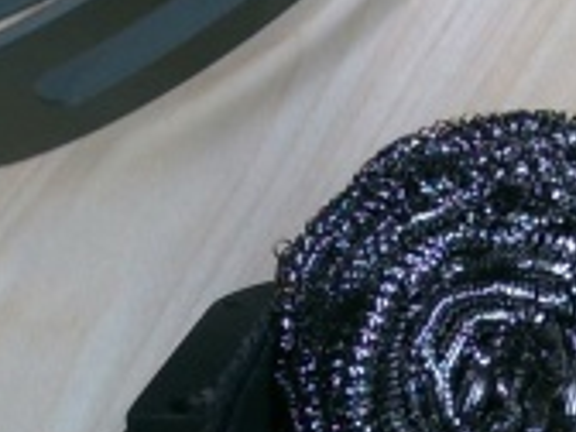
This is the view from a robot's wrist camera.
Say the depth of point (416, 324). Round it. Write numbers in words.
three inches
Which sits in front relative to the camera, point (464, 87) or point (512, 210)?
point (512, 210)
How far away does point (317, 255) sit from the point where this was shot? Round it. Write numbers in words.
three inches
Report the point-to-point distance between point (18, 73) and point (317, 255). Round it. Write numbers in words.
four inches
